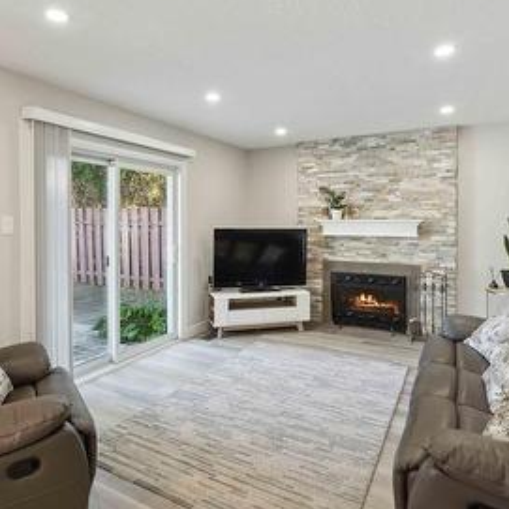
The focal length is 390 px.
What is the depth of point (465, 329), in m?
3.131
